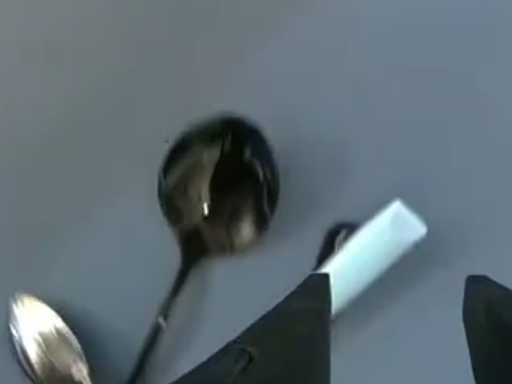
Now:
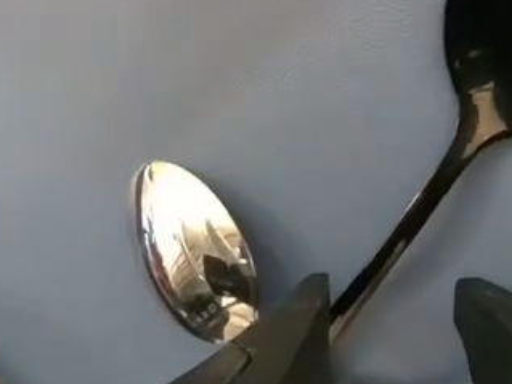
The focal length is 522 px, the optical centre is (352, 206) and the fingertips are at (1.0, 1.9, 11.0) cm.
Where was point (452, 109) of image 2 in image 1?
[178, 247]
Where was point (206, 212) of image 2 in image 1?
[53, 321]
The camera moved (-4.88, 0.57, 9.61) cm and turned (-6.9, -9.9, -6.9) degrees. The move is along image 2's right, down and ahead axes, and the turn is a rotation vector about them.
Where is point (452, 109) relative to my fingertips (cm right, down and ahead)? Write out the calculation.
In image 1: (178, 247)
Lens distortion: small
Without the rotation = (178, 247) rotated by (6.9, 9.9, 6.9) degrees = (274, 169)
Disparity in x = 274 − 452 = -178 px
Pixels from centre = 274 − 352 = -78 px
Depth = (focal length × move right − pixels from centre × move ahead) ÷ disparity = (522 × (-4.88) − (-78) × 9.61) ÷ (-178) = (-2547.36 − (-749.58)) ÷ (-178) = -1797.78 ÷ (-178) = 10.1 cm
Right of the camera = (x − centre x) × depth ÷ focal length = (452 − 352) × 10.1 ÷ 522 = 1.9 cm
Down from the camera = (y − centre y) × depth ÷ focal length = (109 − 206) × 10.1 ÷ 522 = -1.9 cm
From the fingertips = (right, down, depth) − fingertips = (1.9, -1.9, 10.1) − (1.0, 1.9, 11.0) = (0.9, -3.8, -0.9) cm
Between the fingers? no
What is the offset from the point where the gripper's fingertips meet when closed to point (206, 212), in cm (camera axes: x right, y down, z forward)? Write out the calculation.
In image 1: (53, 321)
Lens distortion: too large to triangulate
Estimated depth ≈ 11.7 cm
Right of the camera = (x − centre x) × depth ÷ focal length = (206 − 352) × 11.7 ÷ 522 = -3.3 cm
Down from the camera = (y − centre y) × depth ÷ focal length = (212 − 206) × 11.7 ÷ 522 = 0.1 cm
From the fingertips = (right, down, depth) − fingertips = (-3.3, 0.1, 11.7) − (1.0, 1.9, 11.0) = (-4.3, -1.8, 0.7) cm
Between the fingers? maybe
